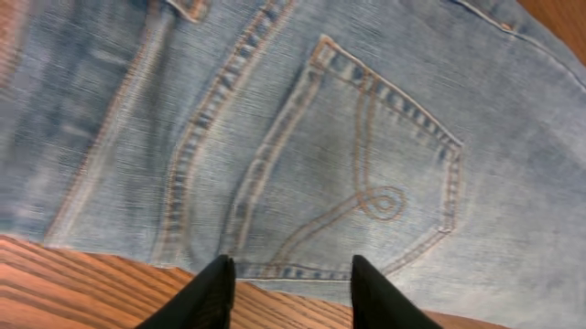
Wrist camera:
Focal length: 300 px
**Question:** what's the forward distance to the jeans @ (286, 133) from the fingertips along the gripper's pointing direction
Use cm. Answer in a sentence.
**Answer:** Depth-wise, along the approach, the jeans @ (286, 133) lies in front of the fingers by 11 cm.

